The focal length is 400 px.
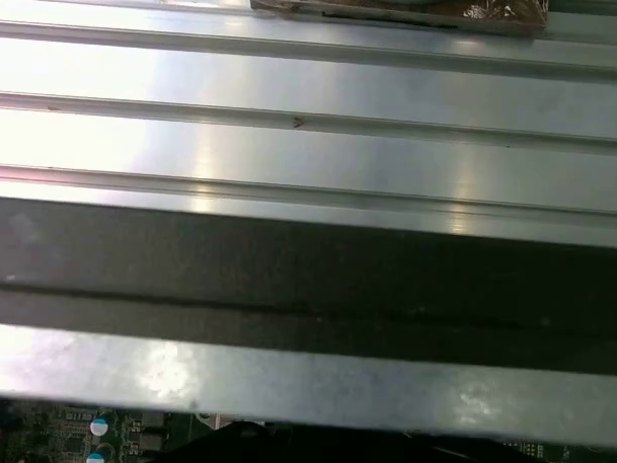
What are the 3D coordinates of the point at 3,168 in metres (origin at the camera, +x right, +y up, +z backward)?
(-0.166, 0.034, -0.216)

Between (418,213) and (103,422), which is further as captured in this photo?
(418,213)

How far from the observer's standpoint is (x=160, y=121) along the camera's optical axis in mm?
220

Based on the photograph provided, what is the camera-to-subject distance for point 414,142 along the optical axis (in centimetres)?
22.1

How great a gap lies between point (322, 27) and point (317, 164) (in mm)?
76

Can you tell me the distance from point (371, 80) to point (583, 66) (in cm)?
11.6

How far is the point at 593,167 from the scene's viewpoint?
0.721ft

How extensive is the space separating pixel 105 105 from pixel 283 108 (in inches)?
3.86

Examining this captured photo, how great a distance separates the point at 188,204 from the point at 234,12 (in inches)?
4.35

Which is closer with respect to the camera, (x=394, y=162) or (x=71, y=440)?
(x=71, y=440)

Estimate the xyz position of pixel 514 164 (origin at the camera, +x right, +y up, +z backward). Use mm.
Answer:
(112, 36, -220)

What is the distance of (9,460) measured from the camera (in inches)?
6.94

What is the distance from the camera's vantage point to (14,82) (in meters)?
0.218

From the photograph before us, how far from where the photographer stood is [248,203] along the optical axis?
220 millimetres

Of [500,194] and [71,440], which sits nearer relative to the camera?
[71,440]

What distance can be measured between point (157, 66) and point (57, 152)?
72 millimetres

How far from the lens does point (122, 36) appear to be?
0.737 ft

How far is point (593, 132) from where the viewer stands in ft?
0.715

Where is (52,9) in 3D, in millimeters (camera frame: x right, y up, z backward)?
(-143, 124, -223)

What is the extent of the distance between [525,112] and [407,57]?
71 millimetres

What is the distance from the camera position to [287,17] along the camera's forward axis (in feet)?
0.732
